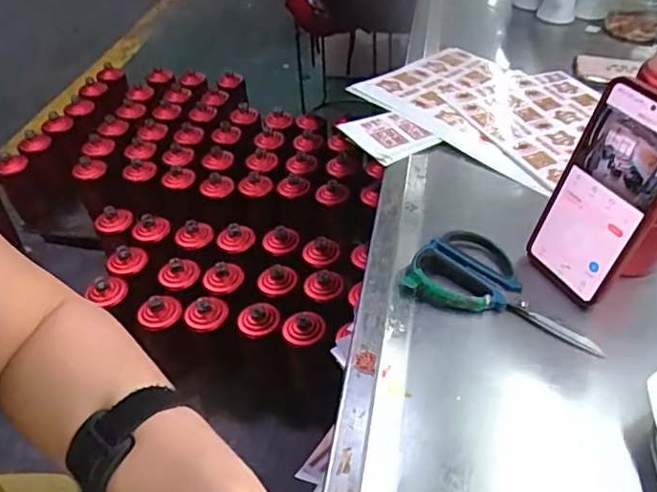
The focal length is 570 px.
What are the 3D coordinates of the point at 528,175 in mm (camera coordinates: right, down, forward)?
(212, -75, 601)

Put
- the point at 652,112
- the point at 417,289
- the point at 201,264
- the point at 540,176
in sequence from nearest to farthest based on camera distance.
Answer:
1. the point at 652,112
2. the point at 417,289
3. the point at 540,176
4. the point at 201,264

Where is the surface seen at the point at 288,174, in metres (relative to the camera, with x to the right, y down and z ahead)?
(-0.094, -0.166, 1.347)

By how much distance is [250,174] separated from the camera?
4.381 feet

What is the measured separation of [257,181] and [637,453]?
105.8 centimetres

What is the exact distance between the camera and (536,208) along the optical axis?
1.970ft

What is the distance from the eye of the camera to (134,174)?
1.385 m

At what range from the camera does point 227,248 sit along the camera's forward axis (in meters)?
1.156

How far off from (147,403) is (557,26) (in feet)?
3.126

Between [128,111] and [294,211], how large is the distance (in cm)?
59.9

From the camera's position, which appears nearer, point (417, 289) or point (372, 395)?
point (372, 395)

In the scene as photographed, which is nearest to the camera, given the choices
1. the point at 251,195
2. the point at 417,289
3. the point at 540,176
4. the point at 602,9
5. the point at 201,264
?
the point at 417,289

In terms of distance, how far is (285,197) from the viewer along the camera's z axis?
1295 mm

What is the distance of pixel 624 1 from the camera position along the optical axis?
92.9 centimetres

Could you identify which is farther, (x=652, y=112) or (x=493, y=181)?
(x=493, y=181)

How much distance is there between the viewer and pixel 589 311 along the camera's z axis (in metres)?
0.459

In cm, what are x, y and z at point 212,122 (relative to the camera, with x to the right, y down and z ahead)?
(-30.0, -31.8, 150.6)

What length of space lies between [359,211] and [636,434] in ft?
2.972

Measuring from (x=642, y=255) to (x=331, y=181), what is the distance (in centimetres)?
87.7

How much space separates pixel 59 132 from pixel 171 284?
0.691 metres

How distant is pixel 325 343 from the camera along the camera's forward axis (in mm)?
970

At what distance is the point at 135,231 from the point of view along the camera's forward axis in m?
1.206
